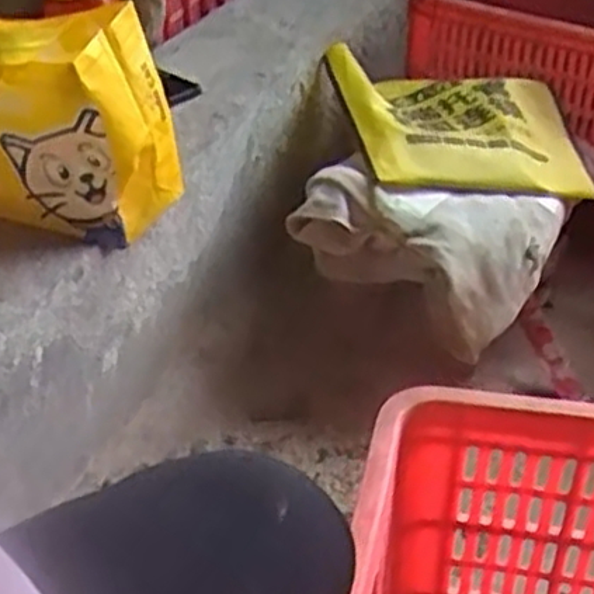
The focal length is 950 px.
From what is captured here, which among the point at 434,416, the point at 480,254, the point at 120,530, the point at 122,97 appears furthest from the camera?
the point at 480,254

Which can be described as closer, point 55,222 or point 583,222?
point 55,222

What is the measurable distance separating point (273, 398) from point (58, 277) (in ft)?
1.02

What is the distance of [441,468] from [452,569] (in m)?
0.10

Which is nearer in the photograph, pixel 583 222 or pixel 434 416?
pixel 434 416

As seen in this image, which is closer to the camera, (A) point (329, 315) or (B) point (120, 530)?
(B) point (120, 530)

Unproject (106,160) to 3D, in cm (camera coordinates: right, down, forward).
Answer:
(-16.6, -11.8, 86.2)

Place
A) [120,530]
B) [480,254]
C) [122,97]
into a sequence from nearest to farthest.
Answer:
[120,530] → [122,97] → [480,254]

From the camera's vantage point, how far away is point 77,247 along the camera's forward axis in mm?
892

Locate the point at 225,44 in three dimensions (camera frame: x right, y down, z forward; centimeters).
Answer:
(-9.1, -32.3, 128.2)

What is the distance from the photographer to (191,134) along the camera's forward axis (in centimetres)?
109.5

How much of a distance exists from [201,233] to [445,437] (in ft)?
1.66

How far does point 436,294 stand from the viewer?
41.70 inches

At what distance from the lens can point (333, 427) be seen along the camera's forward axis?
1046mm

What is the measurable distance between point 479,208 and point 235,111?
1.008 feet

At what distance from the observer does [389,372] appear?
1065mm

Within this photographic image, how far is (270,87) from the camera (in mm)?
1209

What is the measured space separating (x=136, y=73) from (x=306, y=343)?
1.233 feet

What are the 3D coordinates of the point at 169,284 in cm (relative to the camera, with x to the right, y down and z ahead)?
(-13.5, -1.2, 102.9)

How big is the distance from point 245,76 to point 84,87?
43.2cm

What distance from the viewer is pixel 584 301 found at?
4.250ft

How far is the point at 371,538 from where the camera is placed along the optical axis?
54.5 cm

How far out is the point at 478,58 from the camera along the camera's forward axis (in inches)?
55.83
